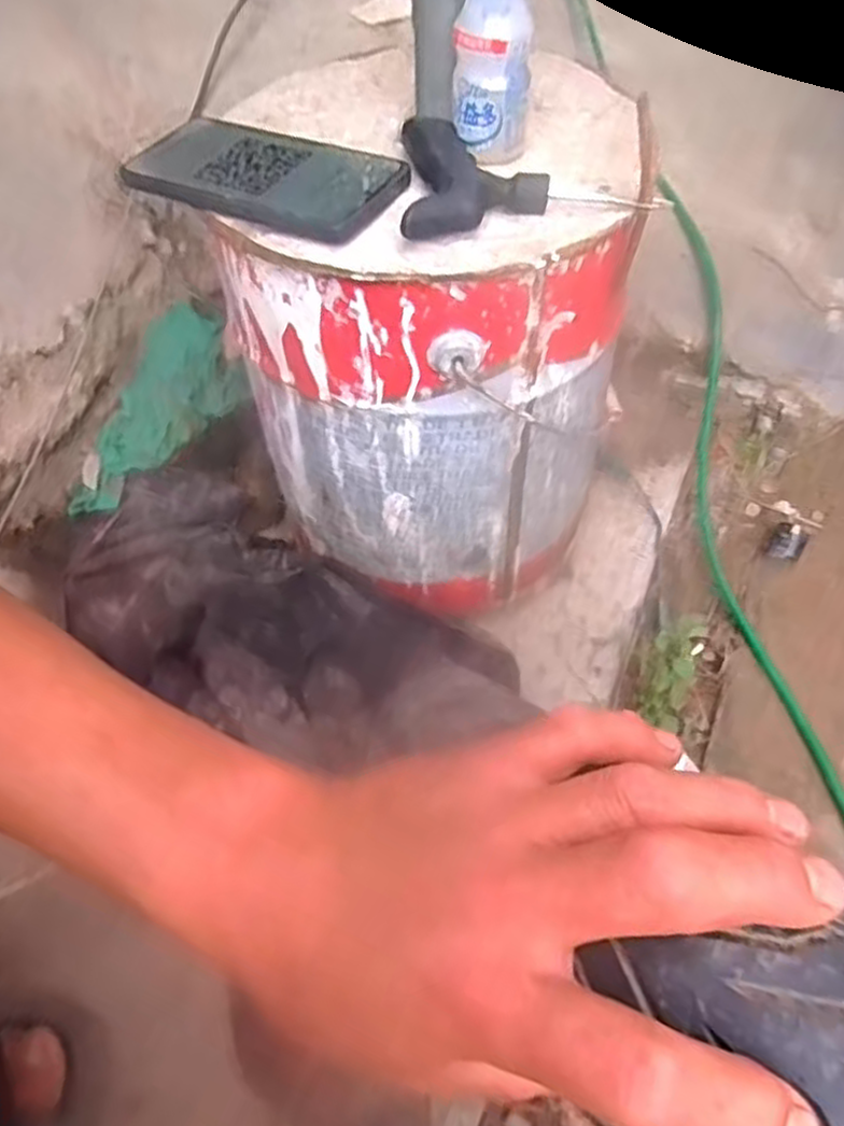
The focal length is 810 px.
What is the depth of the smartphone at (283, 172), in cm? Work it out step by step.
Edges: (139, 153), (388, 206)
Real size parallel to the image plane ≈ 14.6 cm
Size in the image = √((388 - 139)² + (206 - 153)²) = 255 px
Distance = focal length · real size / size in the image = 810 · 14.6 / 255 = 46.4 cm
